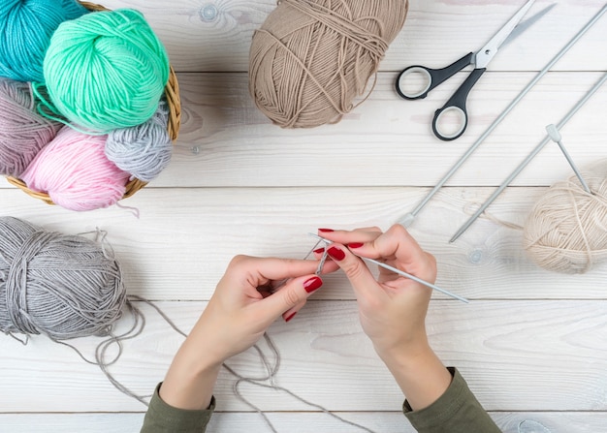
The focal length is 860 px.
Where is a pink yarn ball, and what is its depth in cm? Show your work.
Position in the image: (77, 172)
Endpoints: (34, 160), (125, 186)
Span in pixels = sqrt((125 - 34)^2 + (186 - 160)^2) = 95 px
Physical span ≈ 10.1 cm
Depth = focal length * physical span / span in pixels = 860 * 10.1 / 95 = 91.4 cm
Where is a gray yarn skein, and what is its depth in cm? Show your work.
Position in the image: (143, 146)
Endpoints: (120, 169), (168, 120)
Span in pixels = sqrt((168 - 120)^2 + (169 - 120)^2) = 69 px
Physical span ≈ 7.1 cm
Depth = focal length * physical span / span in pixels = 860 * 7.1 / 69 = 88.5 cm
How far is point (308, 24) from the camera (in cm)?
92.9
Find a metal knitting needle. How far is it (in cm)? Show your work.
Position in the image: (401, 272)
Endpoints: (308, 233), (469, 301)
Span in pixels = sqrt((469 - 308)^2 + (301 - 233)^2) = 175 px
Physical span ≈ 19.2 cm
Depth = focal length * physical span / span in pixels = 860 * 19.2 / 175 = 94.4 cm
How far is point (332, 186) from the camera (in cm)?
109.3
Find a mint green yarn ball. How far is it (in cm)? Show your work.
Position in the image: (106, 70)
Endpoints: (47, 91), (164, 49)
Span in pixels = sqrt((164 - 47)^2 + (91 - 49)^2) = 124 px
Physical span ≈ 12.3 cm
Depth = focal length * physical span / span in pixels = 860 * 12.3 / 124 = 85.3 cm
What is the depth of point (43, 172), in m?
0.910
